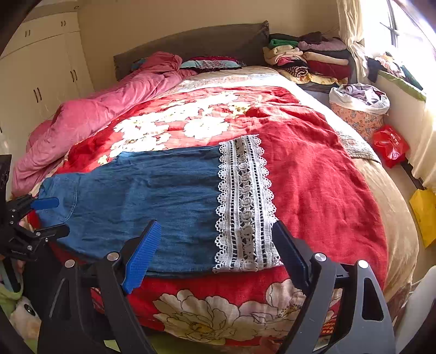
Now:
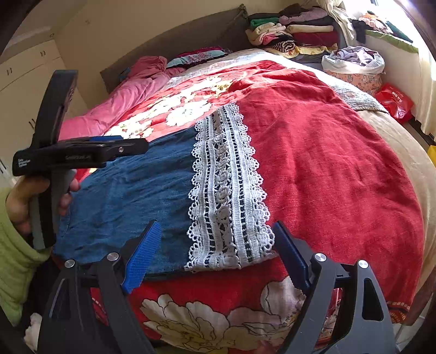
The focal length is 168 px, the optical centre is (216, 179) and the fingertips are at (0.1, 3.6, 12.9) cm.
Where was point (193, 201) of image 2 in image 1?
[220, 217]
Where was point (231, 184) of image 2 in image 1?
[253, 209]
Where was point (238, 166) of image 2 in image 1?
[258, 195]
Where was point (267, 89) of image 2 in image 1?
[283, 125]
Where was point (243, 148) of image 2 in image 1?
[262, 180]
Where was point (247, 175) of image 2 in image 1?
[265, 203]
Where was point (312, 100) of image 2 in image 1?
[318, 143]
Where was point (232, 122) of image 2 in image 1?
[255, 154]
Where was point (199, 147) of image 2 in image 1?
[225, 171]
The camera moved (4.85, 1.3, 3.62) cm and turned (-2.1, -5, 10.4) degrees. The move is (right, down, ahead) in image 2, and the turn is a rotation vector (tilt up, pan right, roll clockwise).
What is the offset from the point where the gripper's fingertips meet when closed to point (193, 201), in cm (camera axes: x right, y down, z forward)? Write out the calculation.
In image 1: (220, 217)
Lens distortion: small
Corrected for the turn = (220, 217) rotated by (2.1, 5, -10.4) degrees = (241, 208)
Parallax in x = 241 - 193 = 48 px
Pixels from centre = 241 - 216 = 25 px
Depth = (focal length * move right - pixels from centre * move ahead) / parallax = (168 * 4.85 - 25 * 3.62) / 48 = (814.8 - 90.5) / 48 = 724.3 / 48 = 15.1 cm
Right of the camera = (x - centre x) * depth / focal length = (193 - 216) * 15.1 / 168 = -2.1 cm
Down from the camera = (y - centre y) * depth / focal length = (201 - 179) * 15.1 / 168 = 2.0 cm
From the fingertips = (right, down, depth) - fingertips = (-2.1, 2.0, 15.1) - (0.1, 3.6, 12.9) = (-2.2, -1.6, 2.2) cm
Between the fingers? no
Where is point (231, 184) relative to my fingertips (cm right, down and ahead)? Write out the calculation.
In image 1: (253, 209)
Lens distortion: small
Corrected for the turn = (253, 209) rotated by (2.1, 5, -10.4) degrees = (273, 195)
Parallax in x = 273 - 231 = 42 px
Pixels from centre = 273 - 216 = 57 px
Depth = (focal length * move right - pixels from centre * move ahead) / parallax = (168 * 4.85 - 57 * 3.62) / 42 = (814.8 - 206.34) / 42 = 608.46 / 42 = 14.5 cm
Right of the camera = (x - centre x) * depth / focal length = (231 - 216) * 14.5 / 168 = 1.3 cm
Down from the camera = (y - centre y) * depth / focal length = (184 - 179) * 14.5 / 168 = 0.4 cm
From the fingertips = (right, down, depth) - fingertips = (1.3, 0.4, 14.5) - (0.1, 3.6, 12.9) = (1.2, -3.2, 1.6) cm
Between the fingers? no
